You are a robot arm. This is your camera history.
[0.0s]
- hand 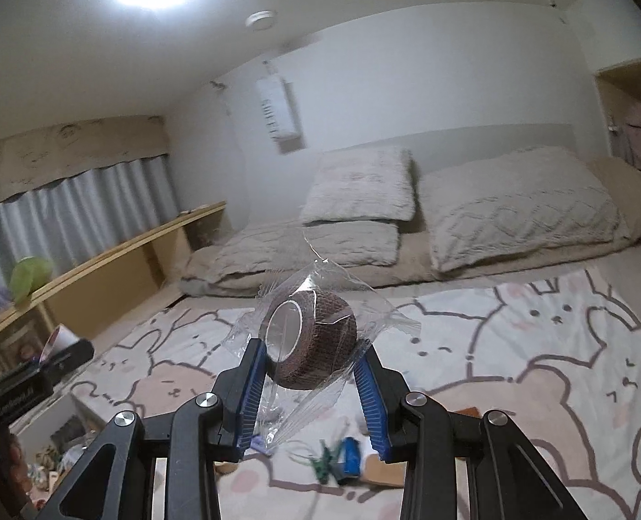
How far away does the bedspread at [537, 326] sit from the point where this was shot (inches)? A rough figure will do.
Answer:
Depth: 17 inches.
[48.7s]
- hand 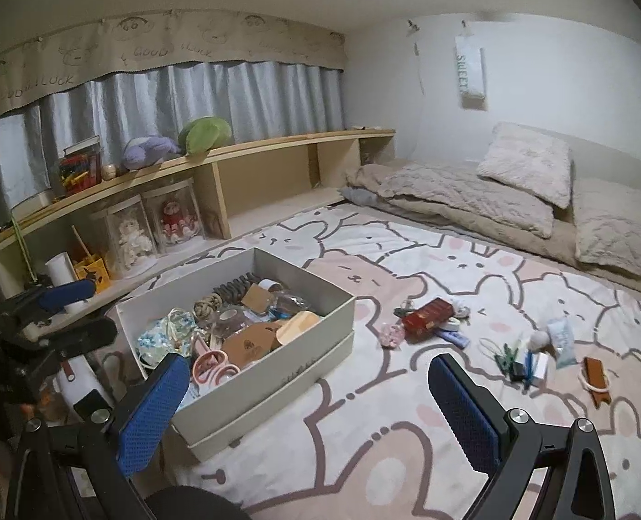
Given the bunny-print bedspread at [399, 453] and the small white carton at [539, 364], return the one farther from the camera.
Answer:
the small white carton
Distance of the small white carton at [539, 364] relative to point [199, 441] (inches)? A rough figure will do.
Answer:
Somewhere around 21 inches.
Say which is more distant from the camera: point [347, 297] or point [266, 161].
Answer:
My answer is point [266, 161].
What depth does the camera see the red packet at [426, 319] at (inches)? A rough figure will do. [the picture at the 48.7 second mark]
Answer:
The red packet at [426, 319] sits about 18 inches away.
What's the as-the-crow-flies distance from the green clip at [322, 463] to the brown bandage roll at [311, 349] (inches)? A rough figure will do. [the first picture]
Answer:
About 12 inches, straight-line.
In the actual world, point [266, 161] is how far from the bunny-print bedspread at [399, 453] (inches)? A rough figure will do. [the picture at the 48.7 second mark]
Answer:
The distance is about 46 inches.
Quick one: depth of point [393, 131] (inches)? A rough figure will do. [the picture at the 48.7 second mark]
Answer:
Depth: 54 inches.
